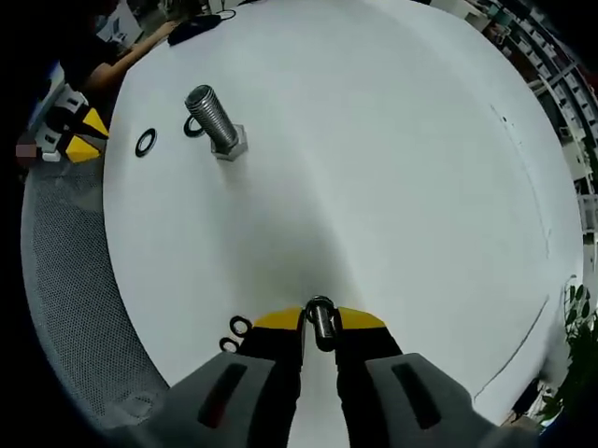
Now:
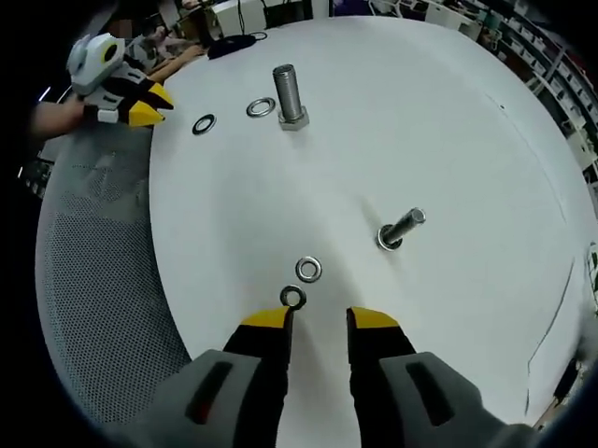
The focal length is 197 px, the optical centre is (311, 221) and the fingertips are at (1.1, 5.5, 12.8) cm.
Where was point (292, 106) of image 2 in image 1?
[222, 134]
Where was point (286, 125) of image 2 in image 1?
[218, 155]
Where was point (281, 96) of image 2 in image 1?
[205, 126]
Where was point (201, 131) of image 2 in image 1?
[143, 151]
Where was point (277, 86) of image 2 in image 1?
[197, 115]
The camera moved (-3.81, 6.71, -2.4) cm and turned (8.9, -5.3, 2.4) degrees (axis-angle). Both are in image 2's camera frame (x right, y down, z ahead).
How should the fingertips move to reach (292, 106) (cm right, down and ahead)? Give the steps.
Match in image 1: (222, 134)
Lens distortion: too large to triangulate
Depth ≈ 16.1 cm
Right of the camera ≈ -1.7 cm
Down from the camera ≈ -10.7 cm
From the fingertips = (right, down, depth) - fingertips = (-1.7, -10.7, 16.1) - (1.1, 5.5, 12.8) = (-2.8, -16.2, 3.3) cm
Between the fingers? no
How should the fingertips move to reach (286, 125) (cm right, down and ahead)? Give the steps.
Match in image 1: (218, 155)
Lens distortion: large, but it has little effect on this depth
Without the rotation = (218, 155) rotated by (-8.9, 5.3, -2.4) degrees = (240, 193)
Parallax in y = 193 - 125 = 68 px
Pixels from centre = 193 - 221 = -28 px
Depth = (focal length * move down - pixels from centre * move ahead) / parallax = (197 * 6.71 - (-28) * (-2.4)) / 68 = (1321.87 - 67.2) / 68 = 1254.67 / 68 = 18.5 cm
Right of the camera ≈ -2.5 cm
Down from the camera ≈ -10.0 cm
From the fingertips = (right, down, depth) - fingertips = (-2.5, -10.0, 18.5) - (1.1, 5.5, 12.8) = (-3.6, -15.5, 5.7) cm
Between the fingers? no
